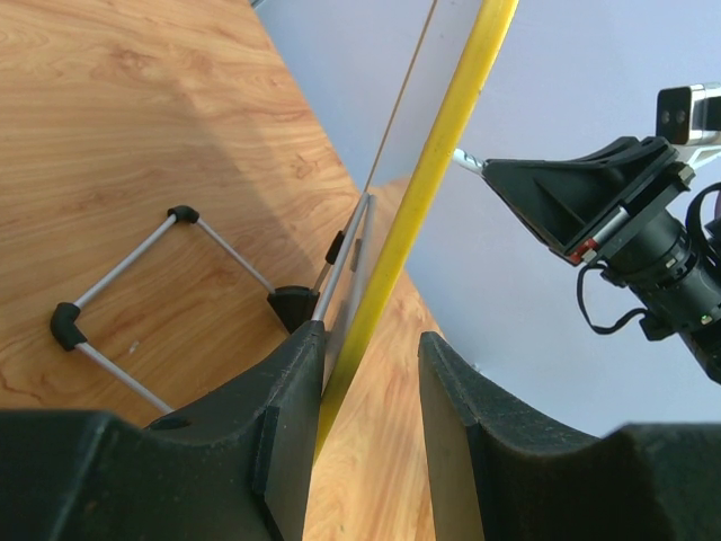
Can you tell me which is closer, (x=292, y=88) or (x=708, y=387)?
(x=292, y=88)

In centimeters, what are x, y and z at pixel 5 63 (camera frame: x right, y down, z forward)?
(-21.0, -12.2, 29.1)

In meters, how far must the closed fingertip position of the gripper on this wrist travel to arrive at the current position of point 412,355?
0.49

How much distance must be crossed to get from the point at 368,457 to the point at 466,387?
0.37 m

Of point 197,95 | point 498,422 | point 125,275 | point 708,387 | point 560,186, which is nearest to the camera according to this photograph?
point 498,422

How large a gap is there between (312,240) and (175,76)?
206 mm

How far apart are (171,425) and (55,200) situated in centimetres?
26.0

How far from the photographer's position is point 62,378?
23.5 cm

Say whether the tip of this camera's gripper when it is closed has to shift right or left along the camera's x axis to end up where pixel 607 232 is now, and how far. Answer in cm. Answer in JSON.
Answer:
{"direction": "right", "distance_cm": 16.8}

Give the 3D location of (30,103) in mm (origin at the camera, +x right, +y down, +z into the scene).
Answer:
(-197, -100, 294)

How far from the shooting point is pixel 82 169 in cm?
30.5

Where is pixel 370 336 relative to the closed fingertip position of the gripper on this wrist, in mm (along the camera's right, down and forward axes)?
(-1, -3, -23)

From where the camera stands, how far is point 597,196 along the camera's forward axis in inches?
13.18

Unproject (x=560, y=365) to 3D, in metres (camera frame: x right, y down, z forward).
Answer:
(0.341, 0.162, 0.816)

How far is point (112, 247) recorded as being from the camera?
0.30 m

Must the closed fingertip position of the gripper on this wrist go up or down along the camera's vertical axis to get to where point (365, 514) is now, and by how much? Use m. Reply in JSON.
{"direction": "down", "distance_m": 0.178}

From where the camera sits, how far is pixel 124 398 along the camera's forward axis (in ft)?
0.85

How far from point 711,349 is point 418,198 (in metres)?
0.37

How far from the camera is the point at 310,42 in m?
0.77

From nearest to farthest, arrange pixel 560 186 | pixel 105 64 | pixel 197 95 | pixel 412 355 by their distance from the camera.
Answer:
1. pixel 560 186
2. pixel 105 64
3. pixel 197 95
4. pixel 412 355

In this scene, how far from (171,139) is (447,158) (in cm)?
35.2

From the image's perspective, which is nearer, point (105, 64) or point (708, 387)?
point (105, 64)

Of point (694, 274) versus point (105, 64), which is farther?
point (105, 64)

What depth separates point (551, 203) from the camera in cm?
34.0

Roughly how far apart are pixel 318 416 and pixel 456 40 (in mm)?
99

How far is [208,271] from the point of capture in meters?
0.36

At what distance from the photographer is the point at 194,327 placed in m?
0.33
